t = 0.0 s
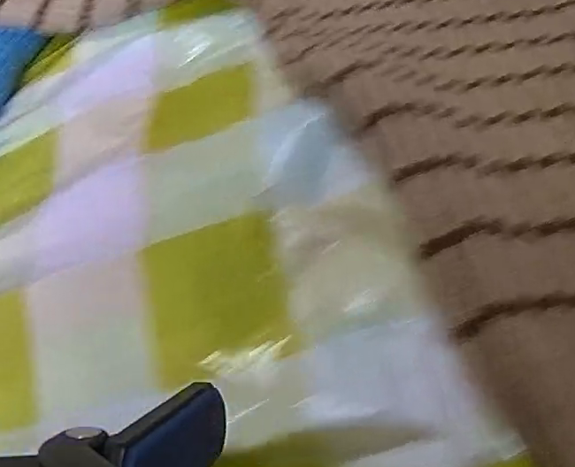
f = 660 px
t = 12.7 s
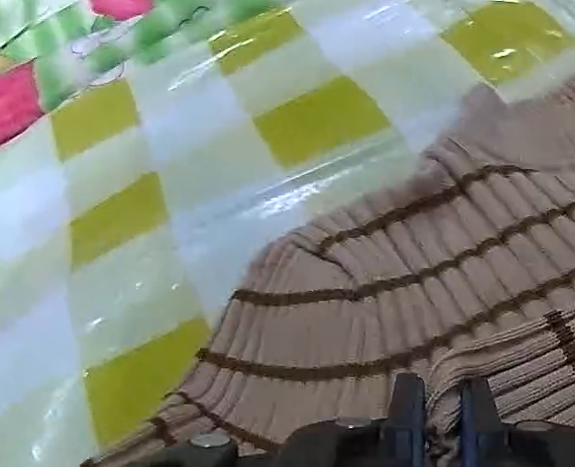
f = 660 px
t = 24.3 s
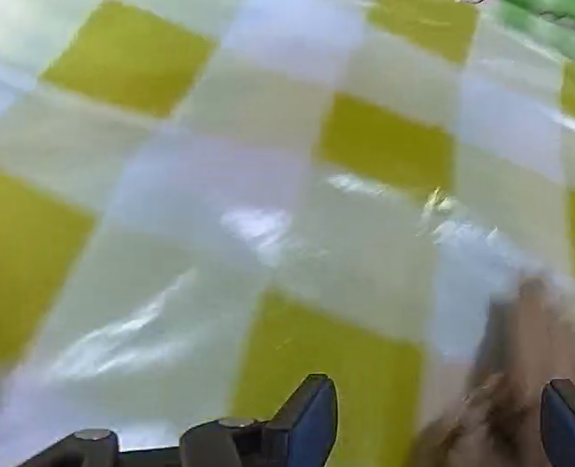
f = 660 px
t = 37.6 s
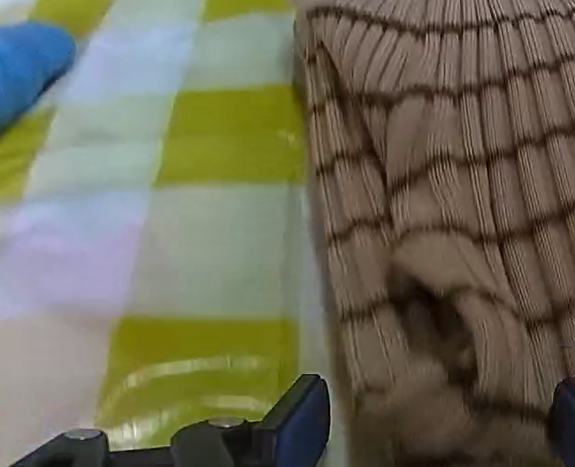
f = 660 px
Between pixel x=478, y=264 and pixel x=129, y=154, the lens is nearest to pixel x=478, y=264.
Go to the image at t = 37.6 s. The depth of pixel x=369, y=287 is 17.0 cm.
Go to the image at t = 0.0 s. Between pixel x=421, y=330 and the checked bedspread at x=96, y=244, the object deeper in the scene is the checked bedspread at x=96, y=244.
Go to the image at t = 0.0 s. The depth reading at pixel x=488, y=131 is 24.0 cm.
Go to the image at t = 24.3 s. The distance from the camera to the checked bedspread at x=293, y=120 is 25.0 cm.
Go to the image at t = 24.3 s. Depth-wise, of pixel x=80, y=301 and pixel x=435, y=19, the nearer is pixel x=80, y=301.
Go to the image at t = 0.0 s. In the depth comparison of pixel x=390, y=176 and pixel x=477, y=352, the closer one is pixel x=477, y=352.
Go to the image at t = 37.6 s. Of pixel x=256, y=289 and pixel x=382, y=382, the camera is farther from pixel x=256, y=289.
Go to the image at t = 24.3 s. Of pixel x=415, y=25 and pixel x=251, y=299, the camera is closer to pixel x=251, y=299.
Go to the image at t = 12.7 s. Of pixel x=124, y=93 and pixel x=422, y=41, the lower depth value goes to pixel x=422, y=41.
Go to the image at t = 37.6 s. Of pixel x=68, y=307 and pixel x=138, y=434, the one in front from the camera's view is pixel x=138, y=434.
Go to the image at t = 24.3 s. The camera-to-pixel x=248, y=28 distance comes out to 27.8 cm.
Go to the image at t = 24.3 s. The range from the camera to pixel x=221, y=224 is 20.8 cm.
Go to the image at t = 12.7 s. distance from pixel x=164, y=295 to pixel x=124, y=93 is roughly 18.2 cm
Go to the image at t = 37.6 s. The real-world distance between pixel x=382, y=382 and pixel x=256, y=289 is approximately 6.2 cm.
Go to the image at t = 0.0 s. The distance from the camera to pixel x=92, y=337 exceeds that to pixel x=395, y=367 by 4.6 cm.
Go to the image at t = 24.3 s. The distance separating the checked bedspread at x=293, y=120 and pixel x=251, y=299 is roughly 8.5 cm.
